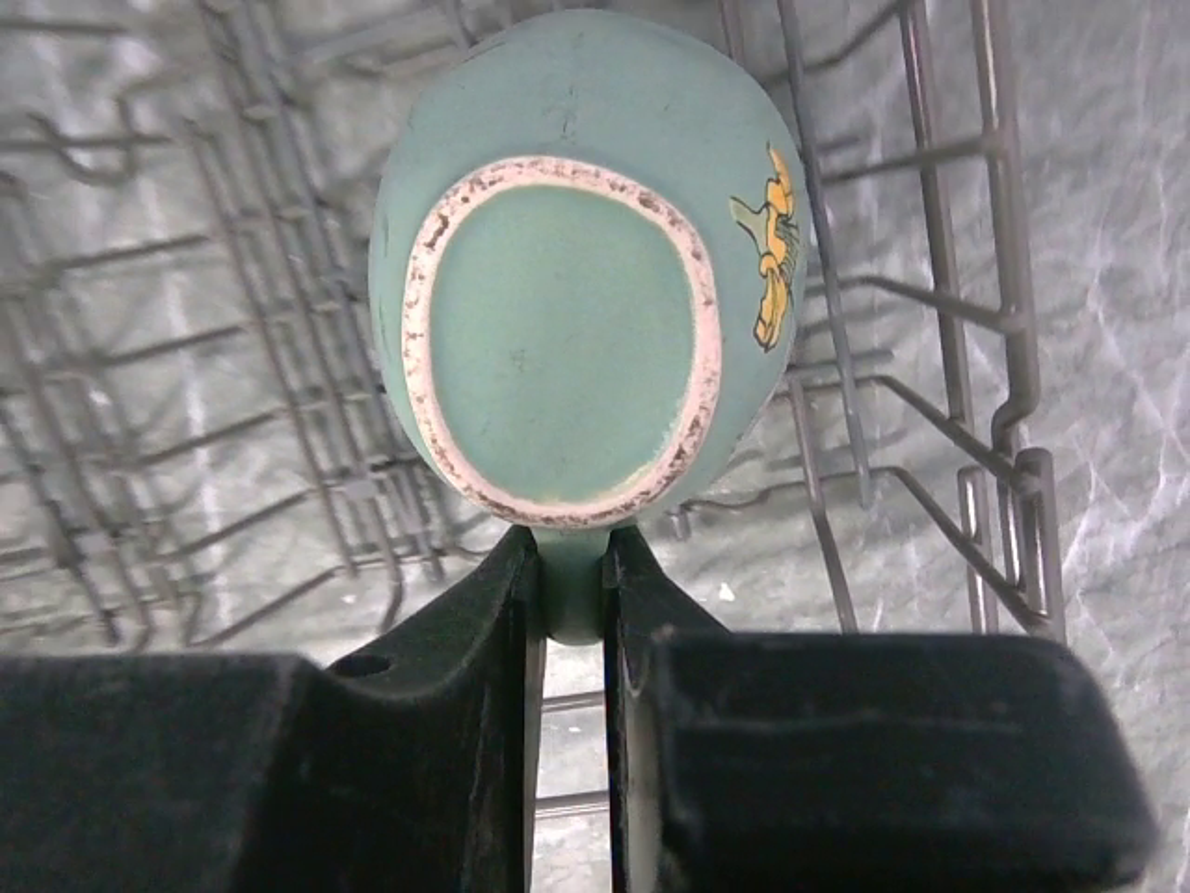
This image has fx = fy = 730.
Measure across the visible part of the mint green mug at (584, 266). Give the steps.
Physical size ≈ 6.7 cm
Edge pixels: (410, 117), (757, 415)
Size in the image = √((757 − 410)² + (415 − 117)²) = 457 px
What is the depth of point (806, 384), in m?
0.23
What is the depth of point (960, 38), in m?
0.19
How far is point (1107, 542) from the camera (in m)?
0.23
